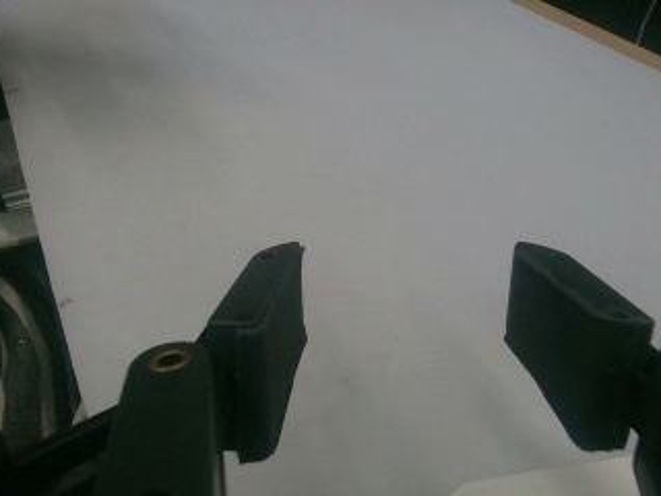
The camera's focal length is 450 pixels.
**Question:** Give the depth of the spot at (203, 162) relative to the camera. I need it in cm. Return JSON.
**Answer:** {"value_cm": 26.9}

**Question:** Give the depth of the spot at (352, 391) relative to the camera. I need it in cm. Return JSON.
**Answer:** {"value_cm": 17.4}

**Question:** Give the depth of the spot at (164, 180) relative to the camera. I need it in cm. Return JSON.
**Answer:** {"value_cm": 25.5}

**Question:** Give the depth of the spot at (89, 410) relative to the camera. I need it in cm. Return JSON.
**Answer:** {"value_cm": 16.5}

